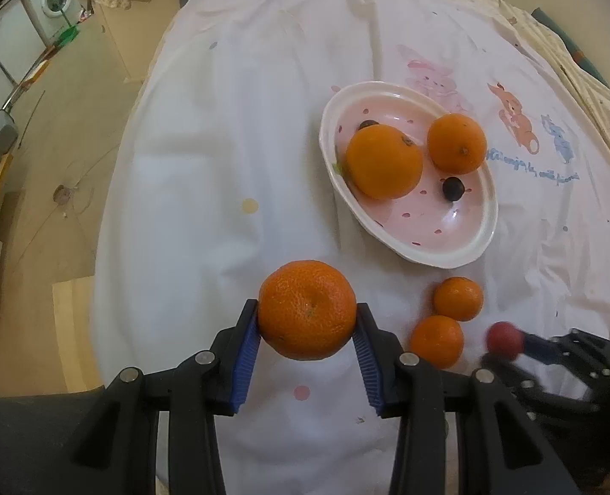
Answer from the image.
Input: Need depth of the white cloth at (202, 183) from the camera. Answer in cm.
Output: about 17.0 cm
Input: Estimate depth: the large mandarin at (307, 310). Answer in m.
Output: about 0.100 m
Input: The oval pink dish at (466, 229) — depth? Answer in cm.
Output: about 21.9 cm
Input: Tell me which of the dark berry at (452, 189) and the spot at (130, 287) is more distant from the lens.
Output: the dark berry at (452, 189)
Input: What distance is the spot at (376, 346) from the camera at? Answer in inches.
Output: about 3.4 in
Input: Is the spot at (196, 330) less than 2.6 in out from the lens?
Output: no
